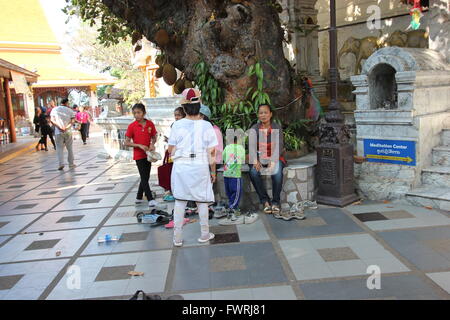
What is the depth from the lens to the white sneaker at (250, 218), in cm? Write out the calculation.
Edges: (243, 217), (258, 217)
True span across the view ≈ 18.9 cm
Span in pixels = 258 − 243 = 15 px
Focal length ≈ 410 px
Distance = focal length × true span / span in pixels = 410 × 18.9 / 15 = 516.6 cm
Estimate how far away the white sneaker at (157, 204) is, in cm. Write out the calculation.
Edges: (148, 204), (167, 205)
True span across the view ≈ 29.7 cm
Span in pixels = √((167 − 148)² + (205 − 204)²) = 19 px
Distance = focal length × true span / span in pixels = 410 × 29.7 / 19 = 640.9 cm
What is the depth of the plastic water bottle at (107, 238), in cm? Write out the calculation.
Edges: (97, 239), (120, 237)
True span across the view ≈ 27.0 cm
Span in pixels = √((120 − 97)² + (239 − 237)²) = 23 px
Distance = focal length × true span / span in pixels = 410 × 27.0 / 23 = 481.3 cm
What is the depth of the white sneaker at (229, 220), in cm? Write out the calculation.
Edges: (218, 222), (244, 220)
True span across the view ≈ 32.6 cm
Span in pixels = √((244 − 218)² + (222 − 220)²) = 26 px
Distance = focal length × true span / span in pixels = 410 × 32.6 / 26 = 514.1 cm
